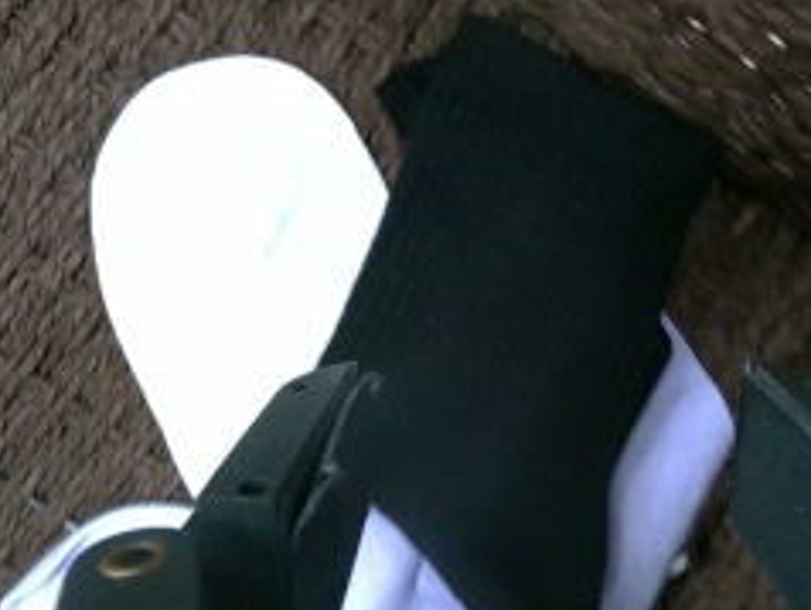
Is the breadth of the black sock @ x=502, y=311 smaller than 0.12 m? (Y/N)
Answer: Y
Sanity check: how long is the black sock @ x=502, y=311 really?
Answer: 0.124 m
